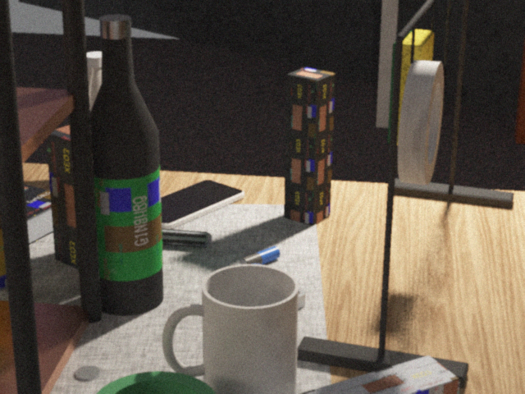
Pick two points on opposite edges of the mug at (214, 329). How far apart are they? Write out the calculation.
Actual size ~ 11.6 cm
Edges: (163, 329), (297, 329)
Apparent size = 297 - 163 = 134 px
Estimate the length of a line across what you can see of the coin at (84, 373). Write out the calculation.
Actual size ~ 2.3 cm
Edges: (75, 373), (100, 373)
Apparent size = 100 - 75 = 25 px
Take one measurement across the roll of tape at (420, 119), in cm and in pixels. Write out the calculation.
Actual size ~ 11.1 cm
Edges: (414, 183), (426, 61)
Apparent size = sqrt((426 - 414)**2 + (183 - 61)**2) = 123 px
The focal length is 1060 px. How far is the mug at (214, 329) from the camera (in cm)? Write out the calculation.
Distance from the camera = focal length * actual size / apparent size = 1060 * 11.6 / 134 = 91.8 cm
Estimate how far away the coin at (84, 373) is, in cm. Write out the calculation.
Distance from the camera = focal length * actual size / apparent size = 1060 * 2.3 / 25 = 97.5 cm
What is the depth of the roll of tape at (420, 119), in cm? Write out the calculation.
Distance from the camera = focal length * actual size / apparent size = 1060 * 11.1 / 123 = 95.7 cm
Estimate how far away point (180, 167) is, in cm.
382.3
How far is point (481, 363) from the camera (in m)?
1.015
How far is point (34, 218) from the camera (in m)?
1.253
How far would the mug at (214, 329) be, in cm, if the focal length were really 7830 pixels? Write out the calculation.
Distance from the camera = focal length * actual size / apparent size = 7830 * 11.6 / 134 = 677.8 cm
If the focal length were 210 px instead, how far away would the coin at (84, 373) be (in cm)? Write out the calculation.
Distance from the camera = focal length * actual size / apparent size = 210 * 2.3 / 25 = 19.3 cm
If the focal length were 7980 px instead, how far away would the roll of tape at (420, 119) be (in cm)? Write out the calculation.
Distance from the camera = focal length * actual size / apparent size = 7980 * 11.1 / 123 = 720.1 cm
